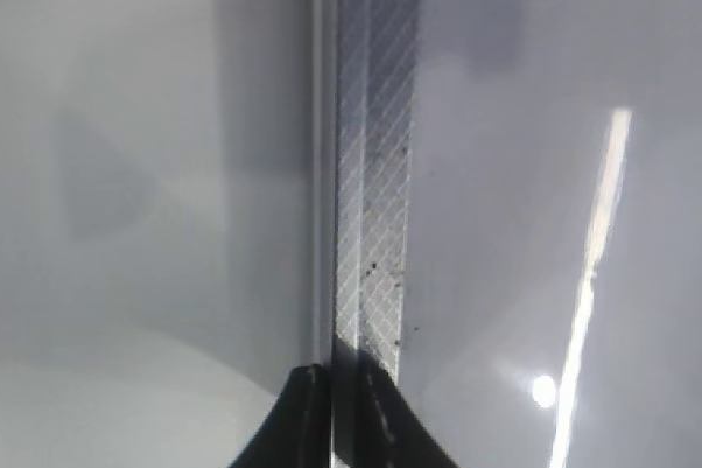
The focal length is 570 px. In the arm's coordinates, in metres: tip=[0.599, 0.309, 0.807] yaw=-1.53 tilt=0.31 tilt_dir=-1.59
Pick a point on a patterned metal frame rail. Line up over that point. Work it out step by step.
Patterned metal frame rail: pixel (377, 29)
Spot straight below the gripper: (329, 392)
Gap right in the image ≈ 0.006 m
Gap up in the image ≈ 0.074 m
Image right, in the arm's axes = (cos(yaw), sin(yaw)) = (cos(-1.53), sin(-1.53)) = (0.041, -0.999)
Image up, in the arm's axes = (-sin(yaw), cos(yaw)) = (0.999, 0.041)
Move = gap right · image right + gap up · image up = 0.006 · (0.041, -0.999) + 0.074 · (0.999, 0.041) = (0.074, -0.003) m
New position = tip + move = (0.599, 0.309) + (0.074, -0.003) = (0.673, 0.306) m
Distance to move = √(0.074² + (-0.003)²) = 0.074 m
Already lined up (within 0.02 m)? 0.074 ≥ 0.02, so no
